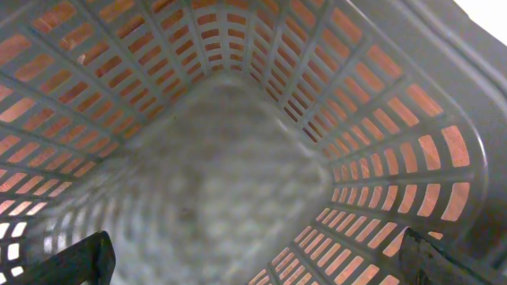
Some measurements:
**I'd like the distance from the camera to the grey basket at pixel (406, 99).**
19.3 cm

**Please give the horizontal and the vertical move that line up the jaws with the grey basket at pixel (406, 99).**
9.9 cm to the right and 1.4 cm up

